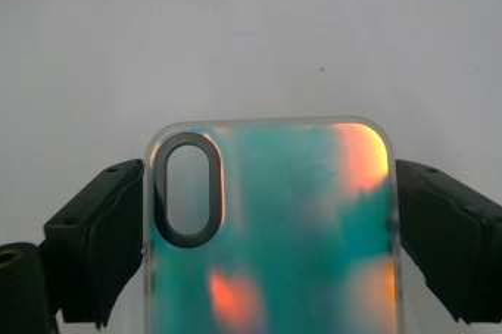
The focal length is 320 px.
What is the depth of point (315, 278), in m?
0.078
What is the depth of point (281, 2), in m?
0.153
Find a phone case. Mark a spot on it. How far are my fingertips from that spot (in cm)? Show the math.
Where the fingertips would meet: pixel (262, 181), depth ≈ 11.2 cm
Phone case: pixel (284, 268), depth ≈ 7.8 cm
Forward = object depth - fingertip depth = 7.8 - 11.2 = -3.4 cm
Right of the fingertips ≈ 0.3 cm
Down from the fingertips ≈ 1.9 cm
Total distance = √(forward² + right² + down²) = √((-3.4)² + 0.3² + 1.9²) = 3.9 cm
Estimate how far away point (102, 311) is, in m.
0.067
